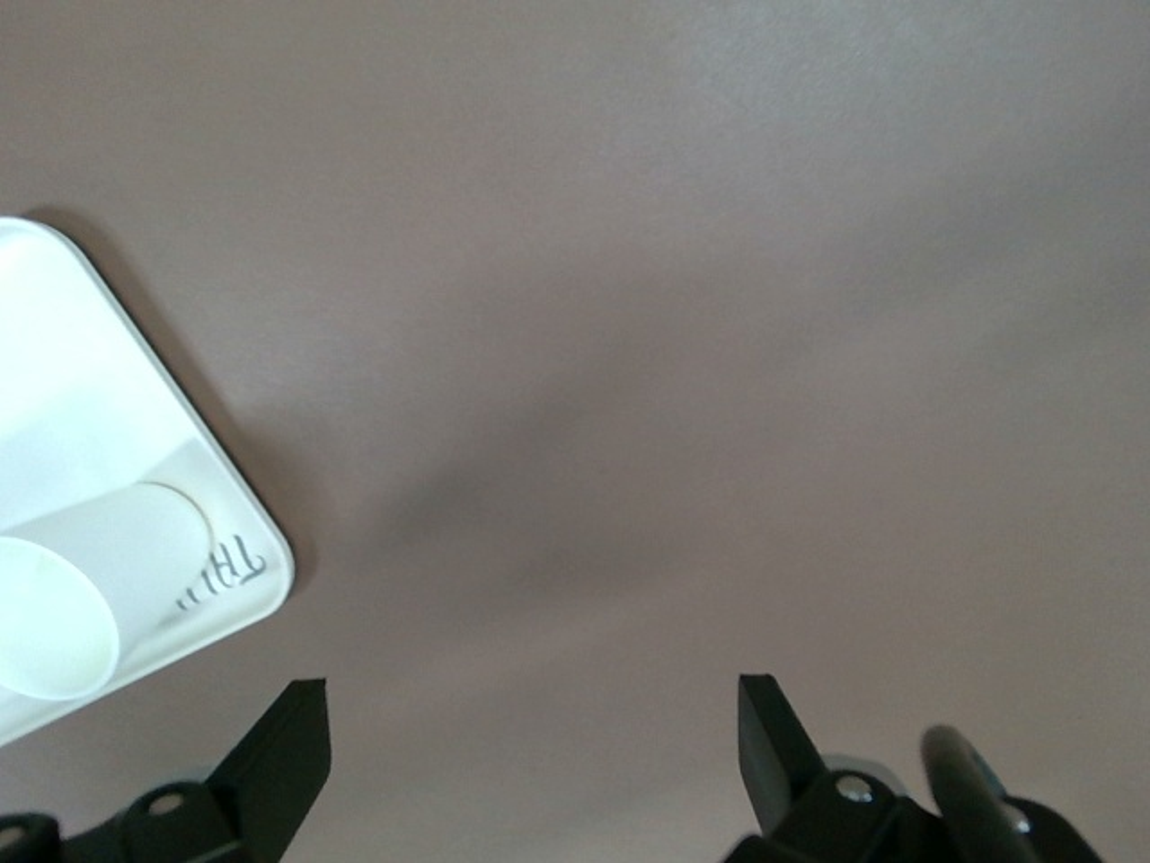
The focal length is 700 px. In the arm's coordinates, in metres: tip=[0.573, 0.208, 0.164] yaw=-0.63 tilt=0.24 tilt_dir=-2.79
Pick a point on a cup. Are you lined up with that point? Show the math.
Cup: pixel (74, 594)
Spot straight below the gripper: (600, 452)
Offset right in the picture ≈ -0.227 m
Offset up in the picture ≈ -0.053 m
Picture right, in the arm's axes = (cos(yaw), sin(yaw)) = (cos(-0.63), sin(-0.63)) = (0.808, -0.589)
Picture up, in the arm's axes = (-sin(yaw), cos(yaw)) = (0.589, 0.808)
Move = offset right · picture right + offset up · picture up = -0.227 · (0.808, -0.589) + (-0.053) · (0.589, 0.808) = (-0.215, 0.091) m
Goal = tip + move = (0.573, 0.208) + (-0.215, 0.091) = (0.358, 0.299) m
Distance to move = √((-0.215)² + 0.091²) = 0.233 m
Lined up (within 0.02 m)? 0.233 ≥ 0.02, so no
